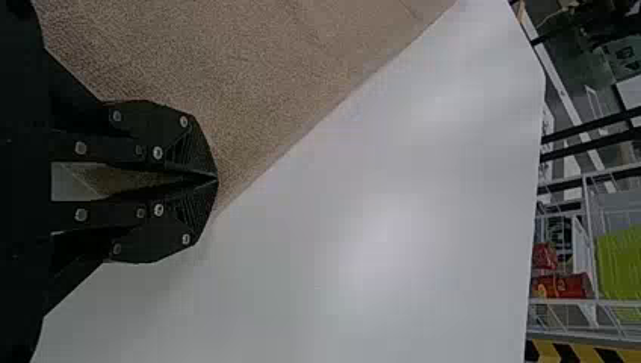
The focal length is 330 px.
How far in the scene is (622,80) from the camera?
344.04 inches

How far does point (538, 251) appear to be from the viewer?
1517mm

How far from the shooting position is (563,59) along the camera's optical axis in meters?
5.76

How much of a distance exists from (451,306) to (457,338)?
0.03m

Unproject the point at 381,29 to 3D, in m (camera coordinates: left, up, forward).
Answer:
(-0.070, 0.187, 0.406)

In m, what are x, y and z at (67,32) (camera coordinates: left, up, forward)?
(0.161, 0.092, 0.203)

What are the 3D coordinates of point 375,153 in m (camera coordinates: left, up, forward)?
(-0.052, 0.027, 0.339)

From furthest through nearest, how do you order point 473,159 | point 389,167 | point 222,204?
point 473,159, point 389,167, point 222,204

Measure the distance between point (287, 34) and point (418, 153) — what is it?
0.20 metres

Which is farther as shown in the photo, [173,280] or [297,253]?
[297,253]

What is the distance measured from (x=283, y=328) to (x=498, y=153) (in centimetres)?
46.4

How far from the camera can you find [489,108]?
0.56 m

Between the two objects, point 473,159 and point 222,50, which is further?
point 473,159

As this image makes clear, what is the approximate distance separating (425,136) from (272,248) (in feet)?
0.85

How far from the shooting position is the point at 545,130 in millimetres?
3824

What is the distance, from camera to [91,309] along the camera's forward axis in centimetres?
16.5

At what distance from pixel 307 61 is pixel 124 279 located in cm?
24.1

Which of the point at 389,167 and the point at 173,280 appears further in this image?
the point at 389,167

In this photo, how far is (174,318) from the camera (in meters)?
0.19

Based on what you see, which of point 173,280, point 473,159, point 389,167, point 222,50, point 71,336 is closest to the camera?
point 71,336

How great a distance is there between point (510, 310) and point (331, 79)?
367mm

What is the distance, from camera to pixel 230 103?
259mm

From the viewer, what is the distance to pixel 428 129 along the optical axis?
0.42 meters
